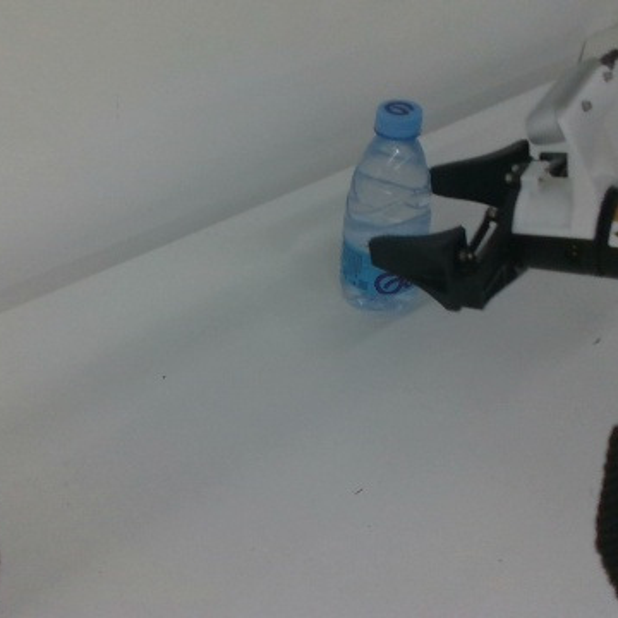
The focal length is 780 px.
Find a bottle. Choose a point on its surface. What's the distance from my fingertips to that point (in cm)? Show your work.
Where the fingertips would meet: pixel (295, 499), depth ≈ 11.9 cm
Bottle: pixel (390, 182), depth ≈ 55.0 cm
Forward = object depth − fingertip depth = 55.0 − 11.9 = 43.1 cm
Right of the fingertips ≈ 8.1 cm
Down from the fingertips ≈ -12.1 cm
Total distance = √(forward² + right² + down²) = √(43.1² + 8.1² + (-12.1)²) = 45.5 cm
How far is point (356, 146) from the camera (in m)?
0.830
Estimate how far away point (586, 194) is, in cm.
44.2
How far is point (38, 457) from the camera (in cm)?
52.7
